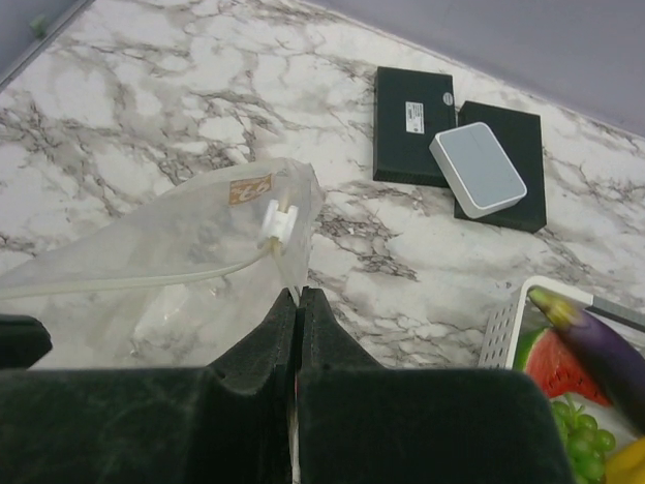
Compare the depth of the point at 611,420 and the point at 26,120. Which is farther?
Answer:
the point at 26,120
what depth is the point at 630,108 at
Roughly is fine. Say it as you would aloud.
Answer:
five hundred thirty-four millimetres
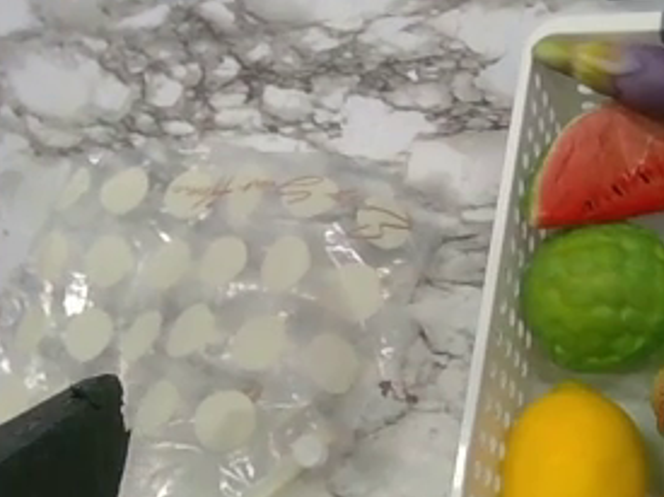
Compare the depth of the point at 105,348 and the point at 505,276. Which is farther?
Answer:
the point at 105,348
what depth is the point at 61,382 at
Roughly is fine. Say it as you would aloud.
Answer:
five hundred twenty-eight millimetres
